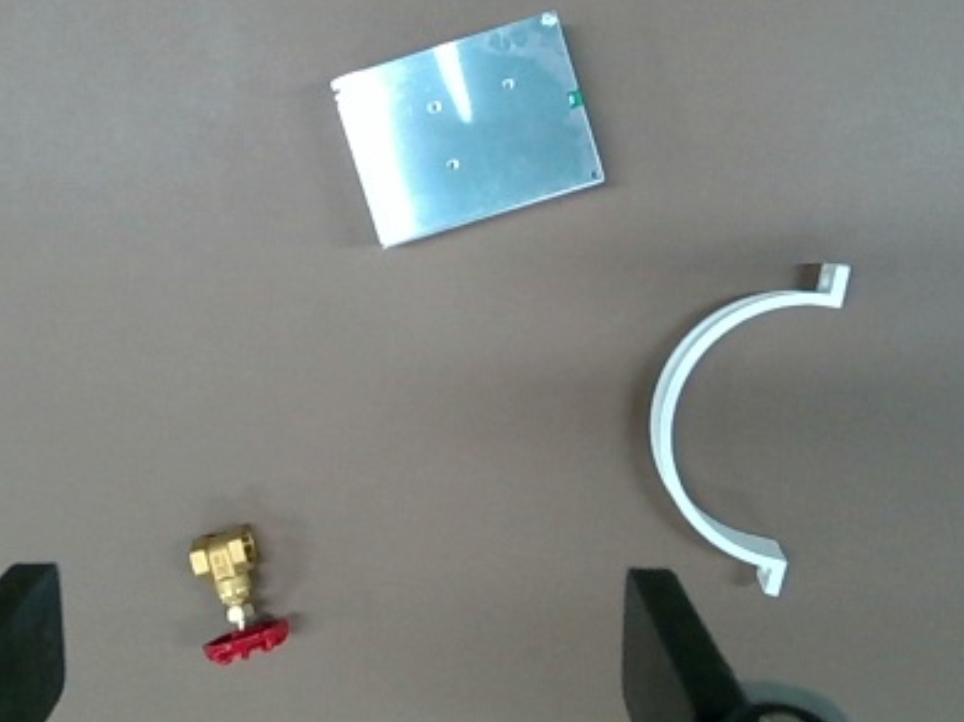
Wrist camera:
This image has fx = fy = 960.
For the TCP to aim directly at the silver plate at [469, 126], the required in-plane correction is 1.8 inches to the right and 4.1 inches up.
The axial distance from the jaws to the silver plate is 14.8 inches.
